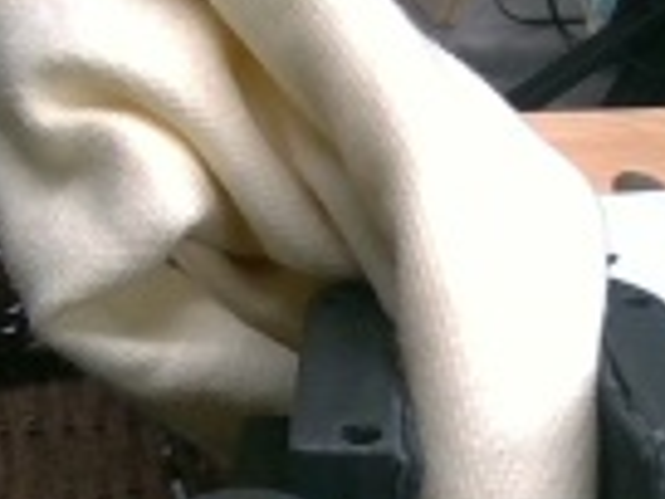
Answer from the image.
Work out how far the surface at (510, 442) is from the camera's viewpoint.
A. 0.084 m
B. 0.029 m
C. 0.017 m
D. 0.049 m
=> A
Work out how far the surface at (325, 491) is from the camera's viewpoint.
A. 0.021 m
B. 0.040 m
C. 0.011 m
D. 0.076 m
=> D
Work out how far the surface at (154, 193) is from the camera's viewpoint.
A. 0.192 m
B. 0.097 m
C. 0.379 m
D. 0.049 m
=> B
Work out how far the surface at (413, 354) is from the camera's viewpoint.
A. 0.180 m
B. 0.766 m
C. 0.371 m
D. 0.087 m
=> D
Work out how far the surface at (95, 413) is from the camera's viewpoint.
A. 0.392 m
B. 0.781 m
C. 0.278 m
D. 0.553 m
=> A
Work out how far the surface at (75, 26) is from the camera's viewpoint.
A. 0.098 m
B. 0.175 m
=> A
